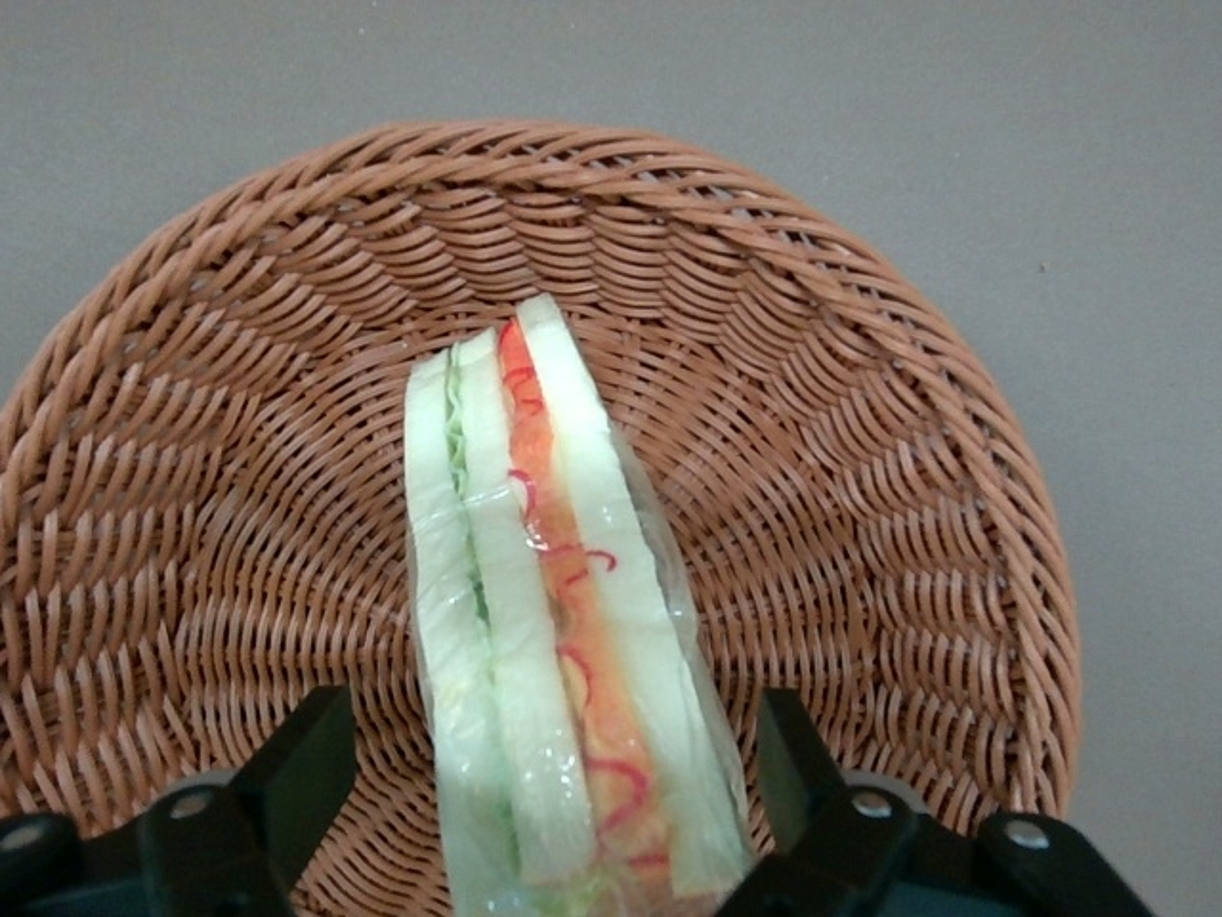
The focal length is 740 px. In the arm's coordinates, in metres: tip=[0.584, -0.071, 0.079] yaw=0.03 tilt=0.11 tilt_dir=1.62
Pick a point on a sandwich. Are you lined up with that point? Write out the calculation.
Sandwich: at (556, 650)
Where the gripper would land: (561, 705)
Gap right in the picture ~ 0.001 m
Gap up in the picture ~ 0.021 m
Picture right, in the arm's axes = (cos(yaw), sin(yaw)) = (cos(0.03), sin(0.03)) = (1.000, 0.030)
Picture up, in the arm's axes = (-sin(yaw), cos(yaw)) = (-0.030, 1.000)
Move = gap right * picture right + gap up * picture up = 0.001 * (1.000, 0.030) + 0.021 * (-0.030, 1.000) = (0.000, 0.021) m
Target = tip + move = (0.584, -0.071) + (0.000, 0.021) = (0.584, -0.050) m
Length of the move = sqrt(0.000**2 + 0.021**2) = 0.021 m
Lined up (within 0.02 m)? 0.021 >= 0.02, so no
